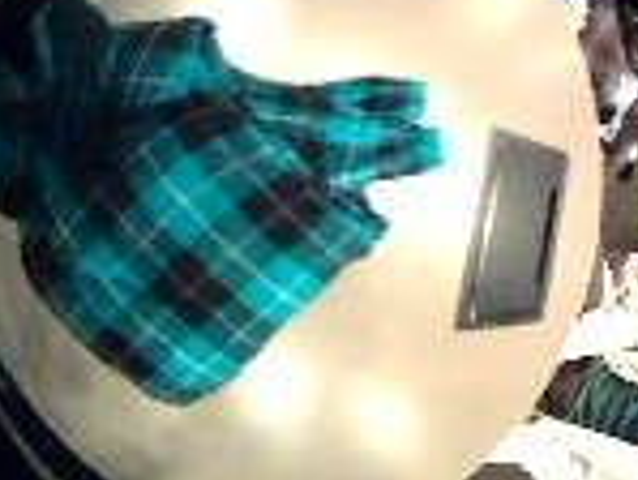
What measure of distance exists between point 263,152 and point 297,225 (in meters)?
0.054

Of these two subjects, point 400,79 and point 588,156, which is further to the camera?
point 588,156

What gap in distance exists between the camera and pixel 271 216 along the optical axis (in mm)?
234

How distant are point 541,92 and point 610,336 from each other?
60.4cm

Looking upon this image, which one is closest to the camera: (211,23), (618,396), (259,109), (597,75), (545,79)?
(211,23)

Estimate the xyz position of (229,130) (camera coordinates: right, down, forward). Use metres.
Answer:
(-0.065, -0.068, 0.229)

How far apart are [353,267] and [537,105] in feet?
0.923

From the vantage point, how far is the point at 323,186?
24.9 cm

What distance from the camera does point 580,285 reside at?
0.372 metres

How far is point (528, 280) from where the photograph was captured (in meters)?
0.349

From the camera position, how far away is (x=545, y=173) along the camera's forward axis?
0.319 metres

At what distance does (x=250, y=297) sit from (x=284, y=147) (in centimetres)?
10.4

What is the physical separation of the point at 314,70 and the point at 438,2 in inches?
5.93

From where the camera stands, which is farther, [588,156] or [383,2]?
[588,156]

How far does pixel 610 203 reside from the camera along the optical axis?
119.7 centimetres

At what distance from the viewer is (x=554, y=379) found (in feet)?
2.046

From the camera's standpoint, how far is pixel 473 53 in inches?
10.73

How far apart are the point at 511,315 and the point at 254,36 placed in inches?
15.63

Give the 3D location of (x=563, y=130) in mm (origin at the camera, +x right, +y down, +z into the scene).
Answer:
(299, -124, 310)

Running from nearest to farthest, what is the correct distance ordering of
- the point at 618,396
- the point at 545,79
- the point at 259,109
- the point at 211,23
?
1. the point at 211,23
2. the point at 259,109
3. the point at 545,79
4. the point at 618,396

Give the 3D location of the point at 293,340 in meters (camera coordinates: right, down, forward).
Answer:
(-0.027, 0.090, 0.319)

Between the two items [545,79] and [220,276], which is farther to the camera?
[545,79]

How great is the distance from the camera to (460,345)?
351mm
